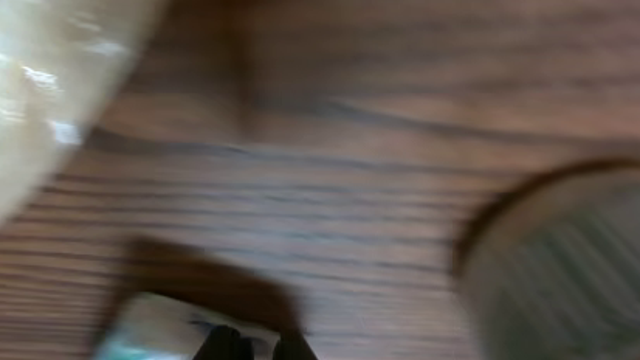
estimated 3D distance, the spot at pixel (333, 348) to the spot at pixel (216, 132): 8 cm
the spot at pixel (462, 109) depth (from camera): 12 cm
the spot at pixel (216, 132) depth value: 12 cm
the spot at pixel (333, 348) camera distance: 15 cm
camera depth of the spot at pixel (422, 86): 11 cm
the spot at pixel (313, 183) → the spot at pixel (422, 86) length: 3 cm
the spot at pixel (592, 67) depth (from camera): 12 cm
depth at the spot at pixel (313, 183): 13 cm
